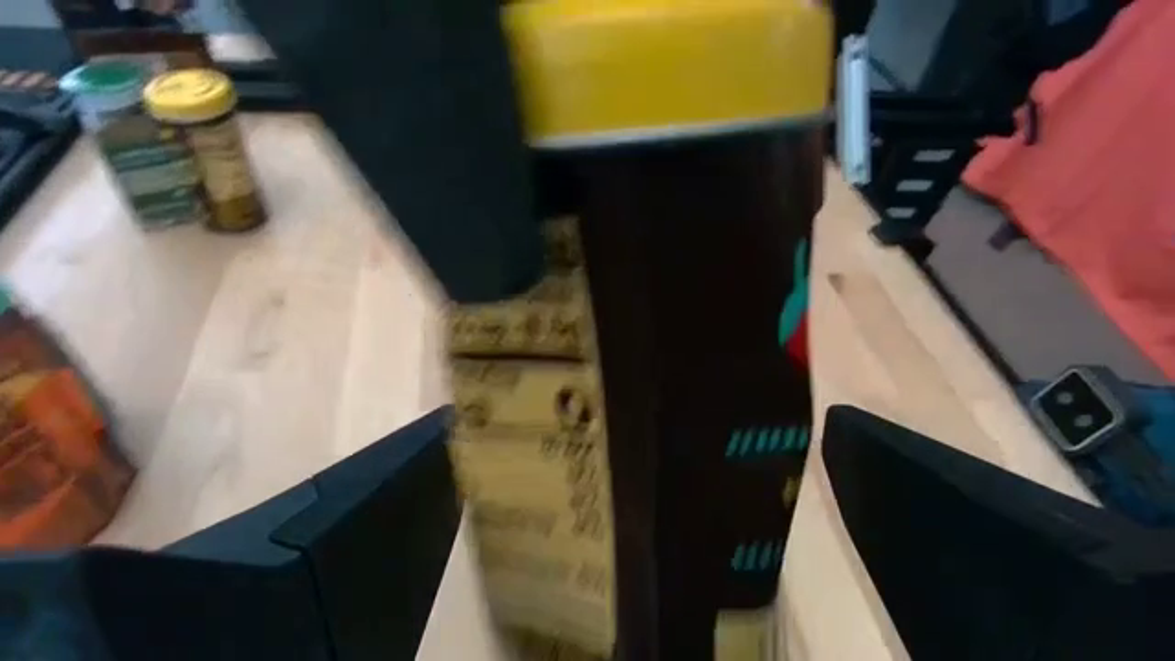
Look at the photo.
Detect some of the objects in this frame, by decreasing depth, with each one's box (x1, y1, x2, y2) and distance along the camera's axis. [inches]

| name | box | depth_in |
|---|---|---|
| red cloth | [964, 0, 1175, 380] | 74.8 |
| glass jar with green lid | [61, 61, 207, 230] | 16.6 |
| small jar with yellow lid | [143, 68, 266, 231] | 15.0 |
| black wristwatch | [1028, 365, 1175, 520] | 14.9 |
| orange plastic package | [0, 288, 134, 551] | 10.6 |

